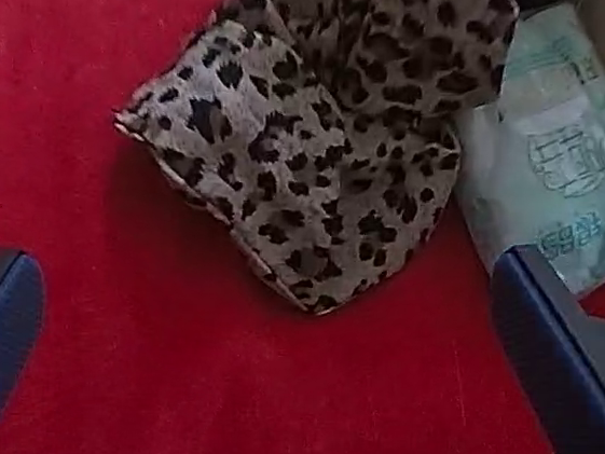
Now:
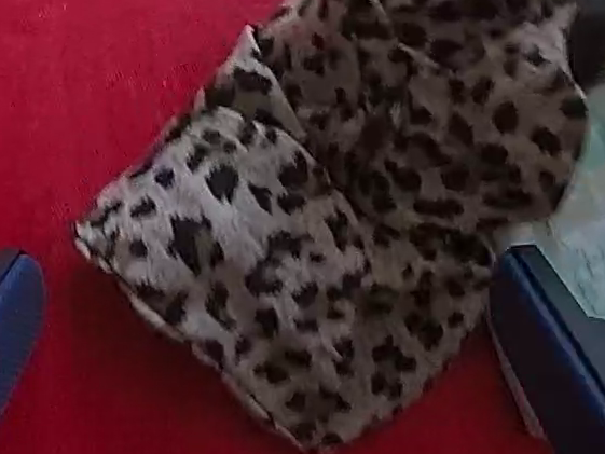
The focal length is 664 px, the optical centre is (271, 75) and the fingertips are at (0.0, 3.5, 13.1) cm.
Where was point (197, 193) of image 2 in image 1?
[210, 81]
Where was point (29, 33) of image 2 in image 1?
out of view
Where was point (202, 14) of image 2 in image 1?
out of view
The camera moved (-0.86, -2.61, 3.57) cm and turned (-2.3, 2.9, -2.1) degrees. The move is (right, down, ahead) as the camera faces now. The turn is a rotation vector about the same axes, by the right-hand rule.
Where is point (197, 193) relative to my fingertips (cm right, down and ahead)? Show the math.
Match in image 1: (210, 81)
Lens distortion: small
With the camera's turn undone = (210, 81) rotated by (2.3, -2.9, 2.1) degrees = (176, 51)
Disparity in y = 51 - 193 = -142 px
Pixels from centre = 51 - 75 = -24 px
Depth = (focal length · move down - pixels from centre · move ahead) / disparity = (664 · (-2.61) - (-24) · 3.57) / (-142) = (-1733.04 - (-85.68)) / (-142) = -1647.36 / (-142) = 11.6 cm
Right of the camera = (x - centre x) · depth / focal length = (197 - 271) · 11.6 / 664 = -1.3 cm
Down from the camera = (y - centre y) · depth / focal length = (193 - 75) · 11.6 / 664 = 2.1 cm
Offset = (right, down, depth) - fingertips = (-1.3, 2.1, 11.6) - (0.0, 3.5, 13.1) = (-1.3, -1.4, -1.5) cm
Is that point where the fingertips would close? maybe
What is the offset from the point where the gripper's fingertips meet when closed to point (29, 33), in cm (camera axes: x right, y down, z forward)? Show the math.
Match in image 1: out of view, so can't triangulate
Estimated depth ≈ 13.8 cm
Right of the camera ≈ -5.3 cm
Down from the camera ≈ -0.9 cm
Offset = (right, down, depth) - fingertips = (-5.3, -0.9, 13.8) - (0.0, 3.5, 13.1) = (-5.3, -4.4, 0.7) cm
Is that point where the fingertips would close? no
